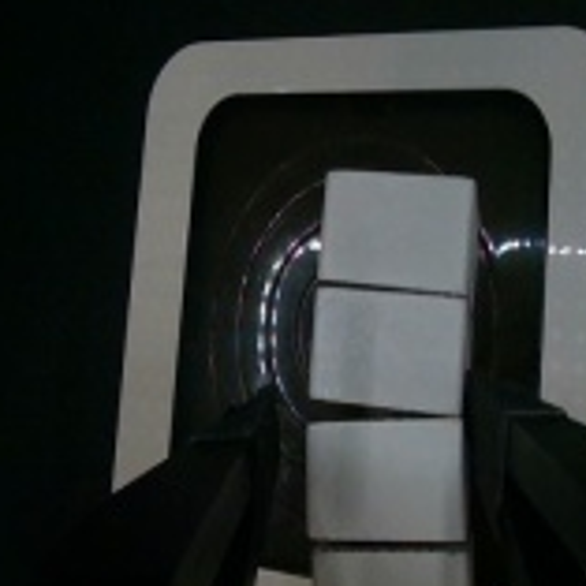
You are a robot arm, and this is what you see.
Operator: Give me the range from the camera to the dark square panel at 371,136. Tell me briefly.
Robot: Around 19.0 cm.
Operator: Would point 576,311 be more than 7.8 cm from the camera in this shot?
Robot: yes
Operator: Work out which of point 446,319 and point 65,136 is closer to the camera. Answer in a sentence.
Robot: That's point 446,319.
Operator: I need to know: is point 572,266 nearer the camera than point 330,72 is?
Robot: yes
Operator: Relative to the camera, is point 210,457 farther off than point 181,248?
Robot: no
